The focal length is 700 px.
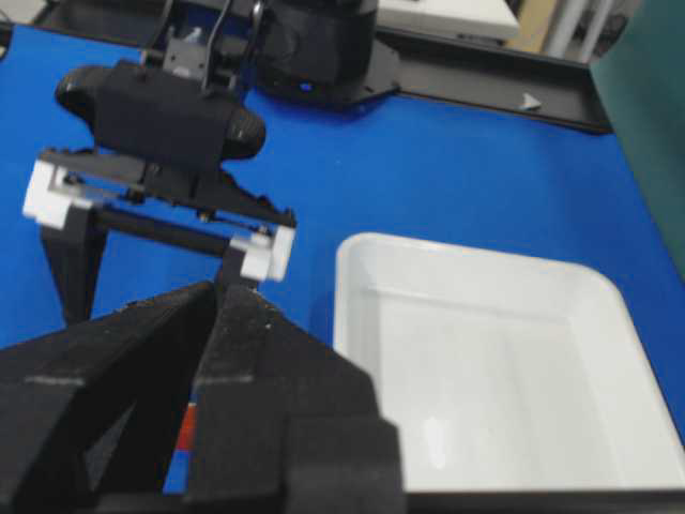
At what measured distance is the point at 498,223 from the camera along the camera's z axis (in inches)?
23.50

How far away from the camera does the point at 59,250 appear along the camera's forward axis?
0.343m

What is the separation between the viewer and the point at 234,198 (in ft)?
1.126

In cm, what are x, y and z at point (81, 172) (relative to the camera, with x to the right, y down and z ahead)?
(-12.3, -4.6, 33.9)

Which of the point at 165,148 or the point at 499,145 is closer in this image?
the point at 165,148

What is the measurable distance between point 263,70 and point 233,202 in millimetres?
388

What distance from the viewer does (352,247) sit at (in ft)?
1.612

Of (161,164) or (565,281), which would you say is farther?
(565,281)

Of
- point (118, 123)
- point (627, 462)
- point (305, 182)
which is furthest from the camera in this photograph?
point (305, 182)

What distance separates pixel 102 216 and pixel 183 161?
5.9 cm

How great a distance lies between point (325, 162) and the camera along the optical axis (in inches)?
24.50

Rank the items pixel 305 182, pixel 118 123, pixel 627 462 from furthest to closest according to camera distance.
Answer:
pixel 305 182 → pixel 627 462 → pixel 118 123

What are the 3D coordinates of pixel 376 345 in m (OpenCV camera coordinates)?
(0.027, 0.053, 0.478)

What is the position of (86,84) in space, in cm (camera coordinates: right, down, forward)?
(-11.4, -8.4, 31.9)

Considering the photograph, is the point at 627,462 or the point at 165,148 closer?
the point at 165,148

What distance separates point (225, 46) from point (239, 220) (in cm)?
8.5

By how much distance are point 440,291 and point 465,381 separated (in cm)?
7.6

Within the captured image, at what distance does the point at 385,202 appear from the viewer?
59.3 centimetres

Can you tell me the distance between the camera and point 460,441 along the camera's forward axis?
43.3cm

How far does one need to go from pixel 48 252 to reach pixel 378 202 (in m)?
0.308

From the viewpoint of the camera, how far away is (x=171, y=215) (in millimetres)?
534

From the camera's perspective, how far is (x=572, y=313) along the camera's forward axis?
1.703ft

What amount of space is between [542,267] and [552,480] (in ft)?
0.502
